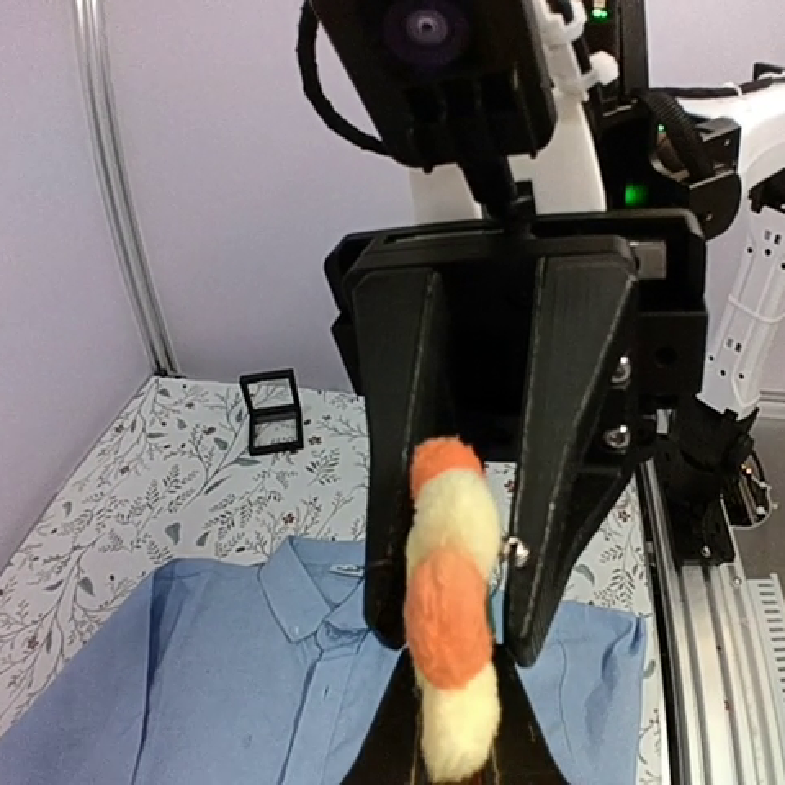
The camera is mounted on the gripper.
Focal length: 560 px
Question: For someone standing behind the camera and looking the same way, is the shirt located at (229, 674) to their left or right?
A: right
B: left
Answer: B

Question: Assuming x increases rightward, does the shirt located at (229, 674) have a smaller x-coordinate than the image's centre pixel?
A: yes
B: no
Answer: A

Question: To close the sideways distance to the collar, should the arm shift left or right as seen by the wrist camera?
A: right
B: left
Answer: B

